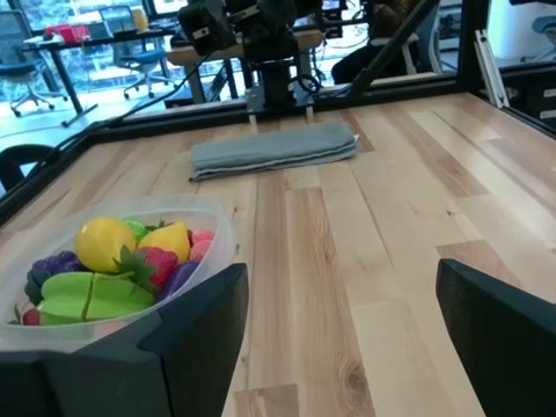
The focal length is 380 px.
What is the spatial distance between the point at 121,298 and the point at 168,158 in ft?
1.225

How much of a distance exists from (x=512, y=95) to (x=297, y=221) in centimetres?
57.5

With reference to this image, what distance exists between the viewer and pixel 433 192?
0.404m

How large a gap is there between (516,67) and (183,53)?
5.045ft

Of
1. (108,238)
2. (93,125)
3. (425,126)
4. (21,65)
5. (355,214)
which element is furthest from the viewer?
(21,65)

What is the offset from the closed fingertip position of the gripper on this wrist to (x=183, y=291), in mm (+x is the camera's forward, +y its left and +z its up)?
(161, 84, -38)

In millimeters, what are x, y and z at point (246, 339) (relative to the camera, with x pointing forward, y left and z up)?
(274, 23, -96)

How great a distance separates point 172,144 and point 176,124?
0.077m

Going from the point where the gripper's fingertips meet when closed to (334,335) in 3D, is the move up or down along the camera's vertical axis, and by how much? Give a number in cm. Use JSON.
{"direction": "down", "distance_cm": 7.0}

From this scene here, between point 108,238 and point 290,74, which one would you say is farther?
point 290,74

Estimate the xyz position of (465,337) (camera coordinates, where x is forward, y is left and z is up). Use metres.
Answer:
(0.087, -0.045, -0.031)

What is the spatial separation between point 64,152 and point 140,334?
2.305ft

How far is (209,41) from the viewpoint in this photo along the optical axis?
20.10 inches

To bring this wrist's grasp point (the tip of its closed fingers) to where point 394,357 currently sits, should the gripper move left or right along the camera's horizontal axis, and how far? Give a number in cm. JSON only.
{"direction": "right", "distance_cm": 5.8}

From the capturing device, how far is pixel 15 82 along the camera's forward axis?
3.967 metres

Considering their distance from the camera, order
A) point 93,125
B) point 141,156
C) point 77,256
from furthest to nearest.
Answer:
point 93,125 → point 141,156 → point 77,256

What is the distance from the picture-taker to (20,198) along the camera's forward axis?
544mm

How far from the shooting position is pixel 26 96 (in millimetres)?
4000

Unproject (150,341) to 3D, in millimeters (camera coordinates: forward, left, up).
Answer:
(63, 21, -22)

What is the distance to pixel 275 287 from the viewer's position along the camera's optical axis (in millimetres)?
317

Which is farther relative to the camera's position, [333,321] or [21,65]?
[21,65]

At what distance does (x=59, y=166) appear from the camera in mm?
634

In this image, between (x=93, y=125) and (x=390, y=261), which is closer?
(x=390, y=261)

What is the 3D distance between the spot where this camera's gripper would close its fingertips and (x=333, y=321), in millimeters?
180

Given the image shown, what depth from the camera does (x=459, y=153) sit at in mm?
475

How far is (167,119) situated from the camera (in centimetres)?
75.9

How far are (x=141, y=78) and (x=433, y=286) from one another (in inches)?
168.50
